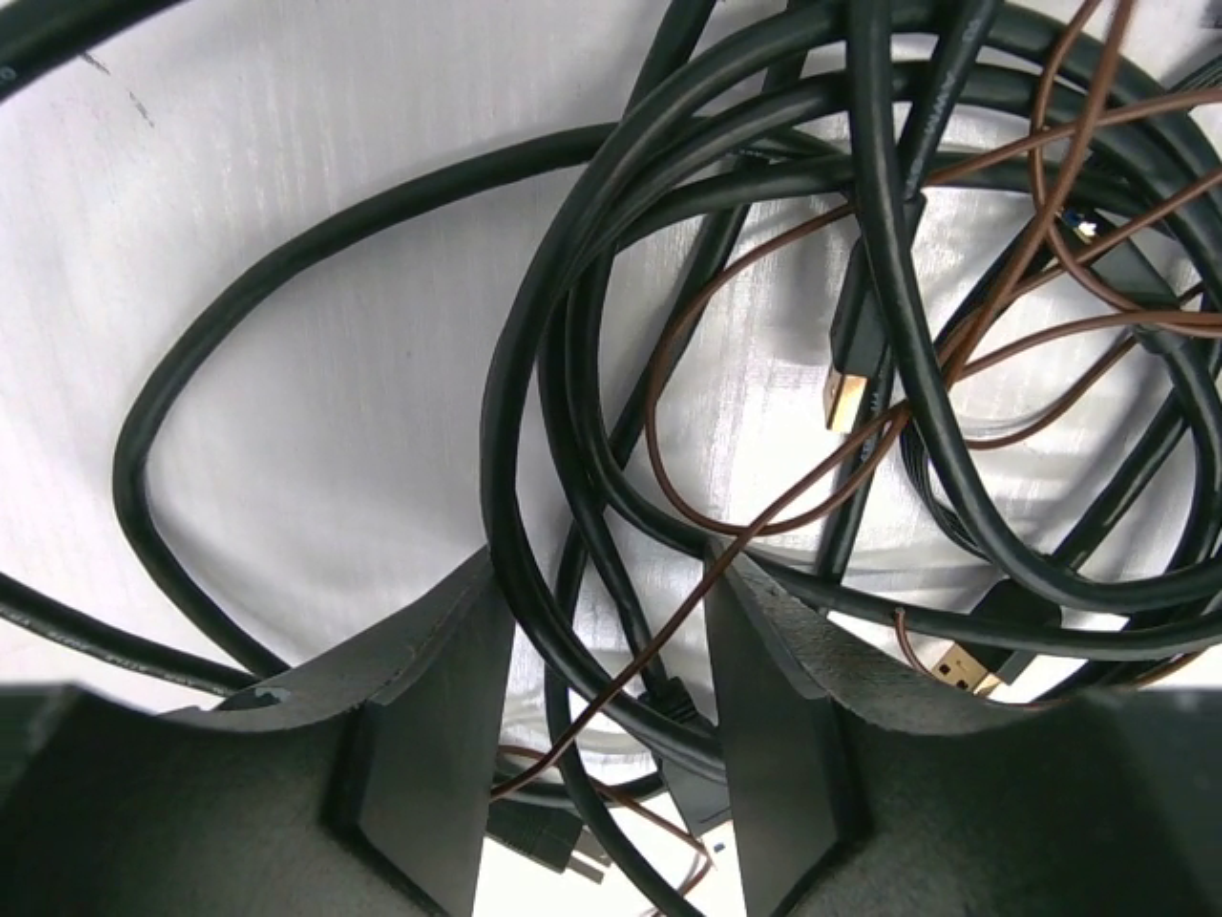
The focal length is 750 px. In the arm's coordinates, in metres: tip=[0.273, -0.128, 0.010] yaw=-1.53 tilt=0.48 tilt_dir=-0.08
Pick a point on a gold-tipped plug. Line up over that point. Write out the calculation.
Gold-tipped plug: at (841, 392)
Going straight down, the gripper lands at: (589, 564)
Gap right in the image ≈ 0.043 m
Gap up in the image ≈ 0.038 m
Image right, in the arm's axes = (cos(yaw), sin(yaw)) = (cos(-1.53), sin(-1.53)) = (0.041, -0.999)
Image up, in the arm's axes = (-sin(yaw), cos(yaw)) = (0.999, 0.041)
Move = gap right * image right + gap up * image up = 0.043 * (0.041, -0.999) + 0.038 * (0.999, 0.041) = (0.040, -0.041) m
Target = tip + move = (0.273, -0.128) + (0.040, -0.041) = (0.313, -0.169) m
Length of the move = sqrt(0.040^2 + (-0.041)^2) = 0.057 m
Lined up before the move (within 0.02 m)? 0.057 >= 0.02, so no
